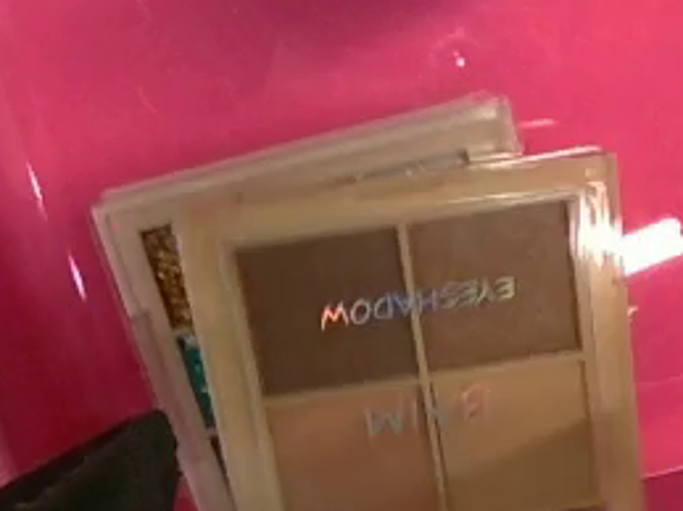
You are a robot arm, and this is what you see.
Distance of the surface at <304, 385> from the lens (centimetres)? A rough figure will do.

17 centimetres

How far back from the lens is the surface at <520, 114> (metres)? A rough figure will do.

0.18 metres

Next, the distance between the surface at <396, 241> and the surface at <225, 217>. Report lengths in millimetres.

27 millimetres

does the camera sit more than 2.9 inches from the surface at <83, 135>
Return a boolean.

True

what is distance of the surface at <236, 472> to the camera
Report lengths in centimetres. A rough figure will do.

17 centimetres

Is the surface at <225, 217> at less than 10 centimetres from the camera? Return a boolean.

False

